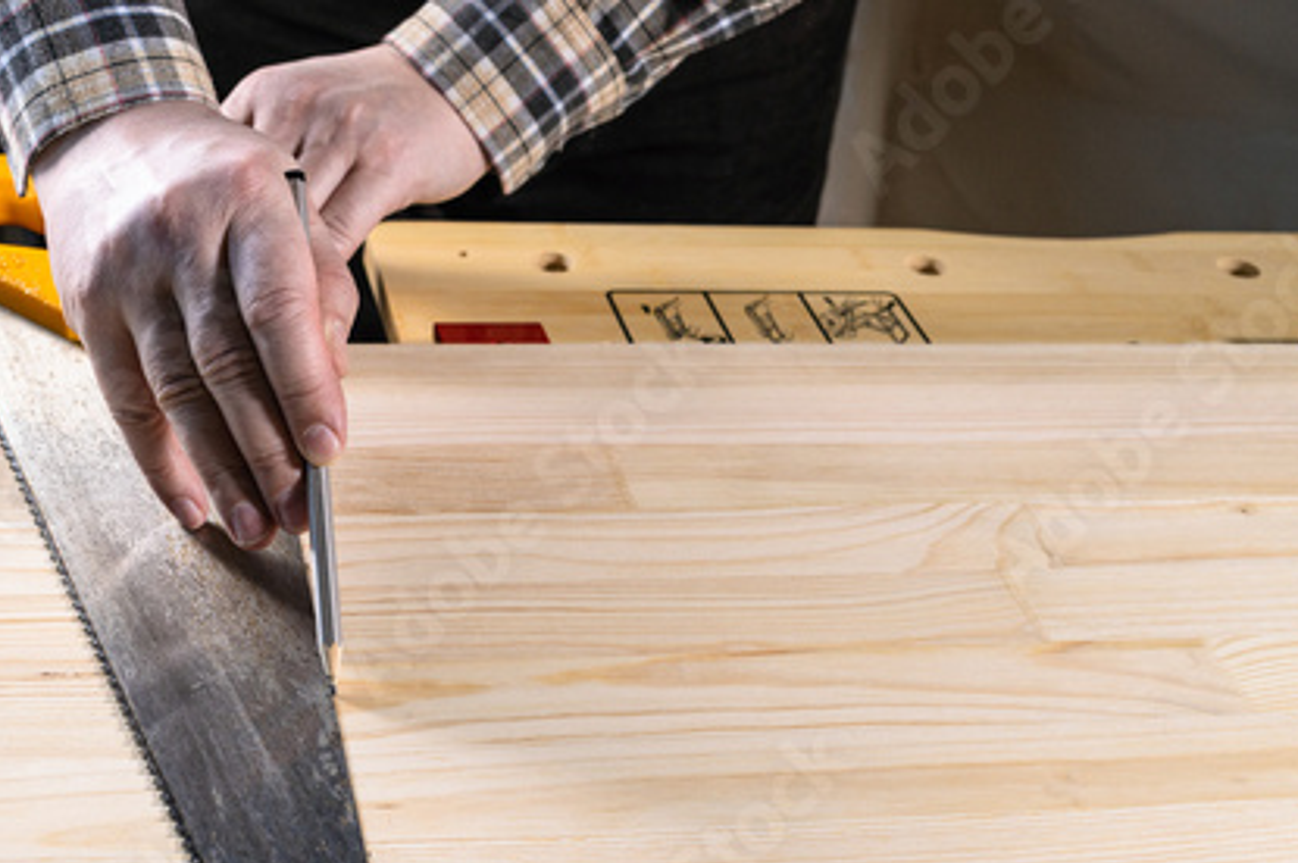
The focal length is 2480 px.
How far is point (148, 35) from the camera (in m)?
0.962
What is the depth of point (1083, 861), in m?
0.774
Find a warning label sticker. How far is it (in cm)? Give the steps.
Position in the image: (764, 317)
Edges: (611, 307), (917, 323)
Apparent size = √((917 - 611)² + (323 - 307)²) = 306 px
True size ≈ 13.0 cm
Depth = focal length × true size / apparent size = 2480 × 13.0 / 306 = 105.4 cm
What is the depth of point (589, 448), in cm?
91.6
